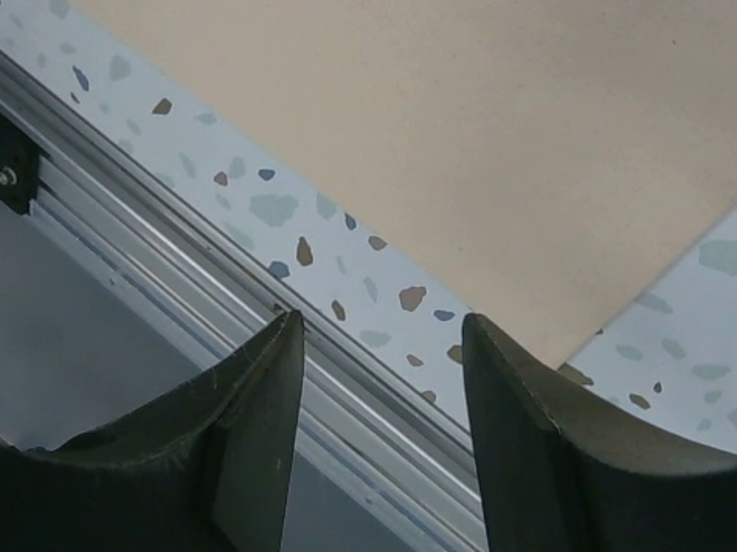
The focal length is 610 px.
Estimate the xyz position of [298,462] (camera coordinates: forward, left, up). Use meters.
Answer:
(0.452, 0.051, -0.136)

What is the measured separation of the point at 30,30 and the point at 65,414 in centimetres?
40.8

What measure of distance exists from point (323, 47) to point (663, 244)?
165 millimetres

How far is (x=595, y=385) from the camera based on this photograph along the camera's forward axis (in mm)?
287

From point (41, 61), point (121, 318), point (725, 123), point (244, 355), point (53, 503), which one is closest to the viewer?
point (53, 503)

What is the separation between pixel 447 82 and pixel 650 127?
8.0cm

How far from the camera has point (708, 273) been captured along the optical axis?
232mm

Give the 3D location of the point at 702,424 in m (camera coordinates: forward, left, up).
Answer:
(0.268, -0.148, -0.066)

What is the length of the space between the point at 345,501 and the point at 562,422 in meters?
0.396

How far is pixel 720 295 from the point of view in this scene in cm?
23.4

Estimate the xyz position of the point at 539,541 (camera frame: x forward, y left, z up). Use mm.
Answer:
(77, -21, -33)

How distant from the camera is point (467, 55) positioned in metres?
0.234

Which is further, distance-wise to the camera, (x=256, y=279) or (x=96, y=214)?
(x=96, y=214)

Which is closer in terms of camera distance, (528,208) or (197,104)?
(528,208)

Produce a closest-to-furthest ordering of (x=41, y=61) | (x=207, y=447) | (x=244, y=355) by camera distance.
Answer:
(x=207, y=447), (x=244, y=355), (x=41, y=61)

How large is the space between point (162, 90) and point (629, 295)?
26.1cm

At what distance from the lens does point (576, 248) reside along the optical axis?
0.253m

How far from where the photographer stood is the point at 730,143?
203 millimetres

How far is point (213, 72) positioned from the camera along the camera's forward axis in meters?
0.307

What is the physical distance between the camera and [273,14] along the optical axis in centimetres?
27.0

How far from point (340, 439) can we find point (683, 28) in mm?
316

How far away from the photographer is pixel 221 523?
7.8 cm

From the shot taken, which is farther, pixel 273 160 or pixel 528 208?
pixel 273 160
